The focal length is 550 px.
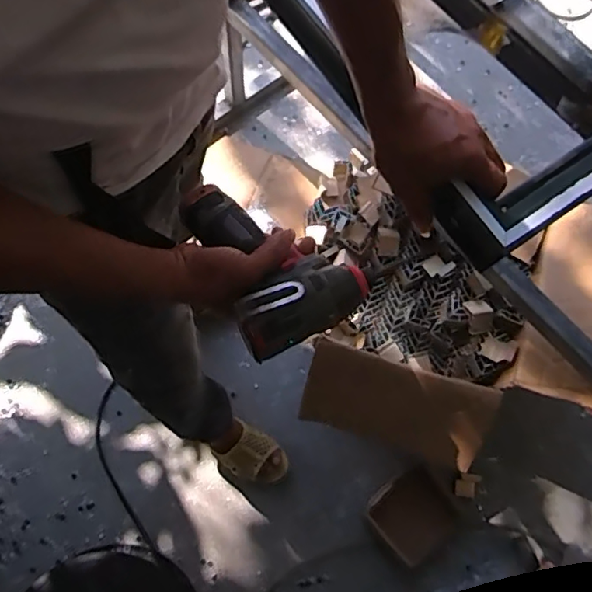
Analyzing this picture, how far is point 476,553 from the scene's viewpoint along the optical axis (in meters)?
1.10

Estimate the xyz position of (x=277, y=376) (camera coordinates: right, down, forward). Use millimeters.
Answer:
(-39, 174, 1178)

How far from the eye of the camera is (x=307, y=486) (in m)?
1.13

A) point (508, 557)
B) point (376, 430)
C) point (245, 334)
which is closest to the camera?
point (245, 334)

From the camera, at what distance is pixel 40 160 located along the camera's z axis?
41.7 centimetres

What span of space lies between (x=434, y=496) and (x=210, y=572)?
469 mm

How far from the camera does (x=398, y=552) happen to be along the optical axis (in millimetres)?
1060

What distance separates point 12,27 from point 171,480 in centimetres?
101.4

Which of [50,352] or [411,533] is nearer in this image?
[411,533]

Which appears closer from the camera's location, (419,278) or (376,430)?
(376,430)

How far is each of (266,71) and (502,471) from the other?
1084 millimetres

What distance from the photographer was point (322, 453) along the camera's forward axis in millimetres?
1143

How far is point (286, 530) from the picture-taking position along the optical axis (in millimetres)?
1103

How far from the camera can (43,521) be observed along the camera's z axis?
1.08 meters

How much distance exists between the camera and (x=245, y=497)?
3.676 ft

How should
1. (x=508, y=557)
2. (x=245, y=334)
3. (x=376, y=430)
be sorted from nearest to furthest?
(x=245, y=334) → (x=376, y=430) → (x=508, y=557)

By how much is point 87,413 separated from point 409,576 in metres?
0.73

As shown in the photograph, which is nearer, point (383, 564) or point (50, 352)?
point (383, 564)

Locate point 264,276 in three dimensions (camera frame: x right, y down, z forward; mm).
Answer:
(-27, -16, 469)

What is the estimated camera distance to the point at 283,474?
3.656 ft

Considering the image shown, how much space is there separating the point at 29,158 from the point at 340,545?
951mm

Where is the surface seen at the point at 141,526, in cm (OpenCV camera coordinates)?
(-30.6, 45.8, 108.5)

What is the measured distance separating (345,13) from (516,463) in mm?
1042
